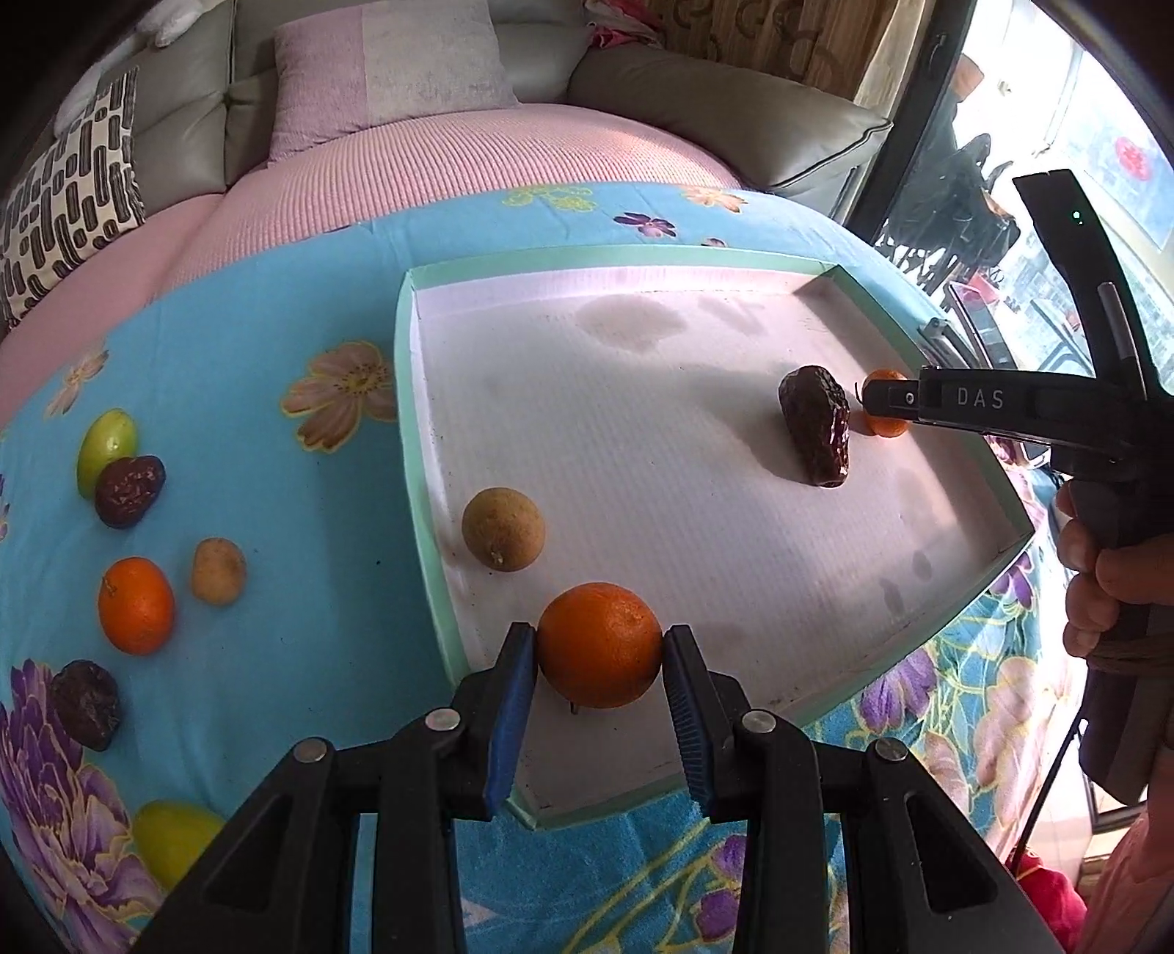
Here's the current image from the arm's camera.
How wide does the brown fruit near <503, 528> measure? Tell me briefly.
Around 1.0 in across.
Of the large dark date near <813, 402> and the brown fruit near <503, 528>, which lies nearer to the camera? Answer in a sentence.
The brown fruit is closer to the camera.
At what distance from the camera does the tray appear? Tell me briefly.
7.7 in.
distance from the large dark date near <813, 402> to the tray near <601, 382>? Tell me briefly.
Estimated: 3.7 in.
